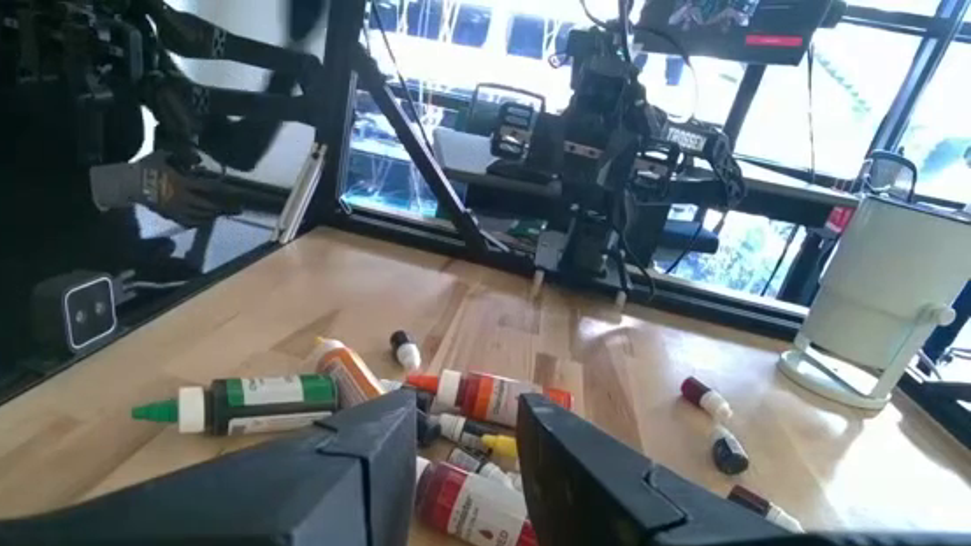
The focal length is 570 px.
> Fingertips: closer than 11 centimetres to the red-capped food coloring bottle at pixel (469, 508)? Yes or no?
no
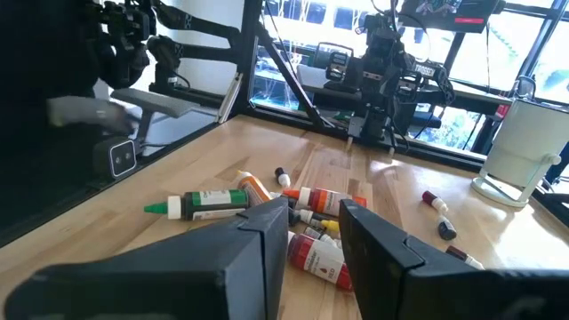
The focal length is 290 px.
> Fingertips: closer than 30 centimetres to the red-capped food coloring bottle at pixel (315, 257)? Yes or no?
yes
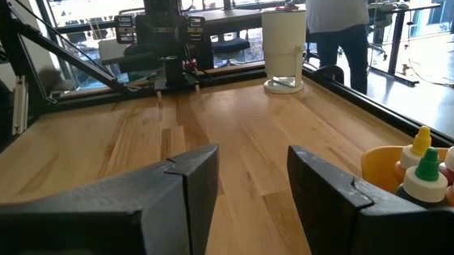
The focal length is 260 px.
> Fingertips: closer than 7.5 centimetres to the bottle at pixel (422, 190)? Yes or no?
no
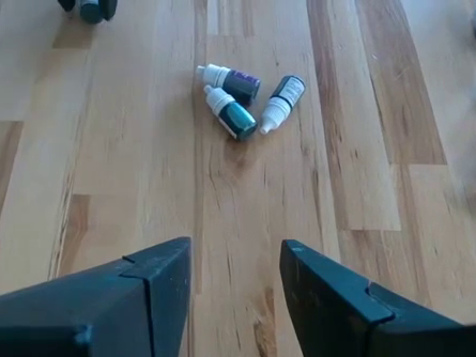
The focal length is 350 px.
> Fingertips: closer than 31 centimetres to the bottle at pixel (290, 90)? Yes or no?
yes
